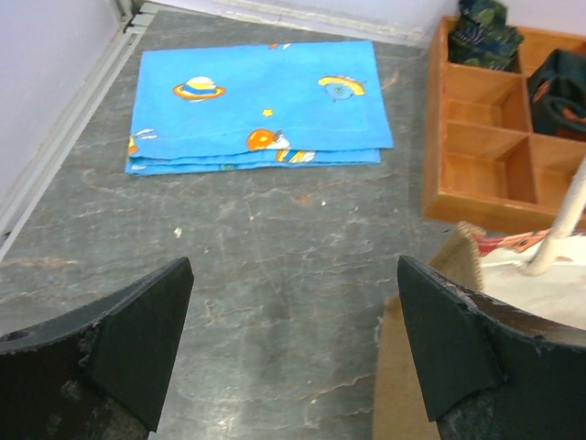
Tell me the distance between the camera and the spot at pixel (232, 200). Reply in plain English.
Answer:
Somewhere near 35.7 centimeters.
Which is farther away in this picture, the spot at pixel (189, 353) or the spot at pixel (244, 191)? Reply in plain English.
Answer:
The spot at pixel (244, 191) is the farther one.
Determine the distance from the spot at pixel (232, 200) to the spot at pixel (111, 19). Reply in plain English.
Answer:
Just about 36.5 centimeters.
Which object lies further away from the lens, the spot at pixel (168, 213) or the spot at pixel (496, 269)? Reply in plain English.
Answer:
The spot at pixel (168, 213), it's more distant.
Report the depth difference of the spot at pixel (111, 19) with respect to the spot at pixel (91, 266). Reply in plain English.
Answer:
18.2 centimeters.
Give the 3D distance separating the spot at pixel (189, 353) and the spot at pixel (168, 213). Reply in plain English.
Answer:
Straight line: 13.5 centimeters.
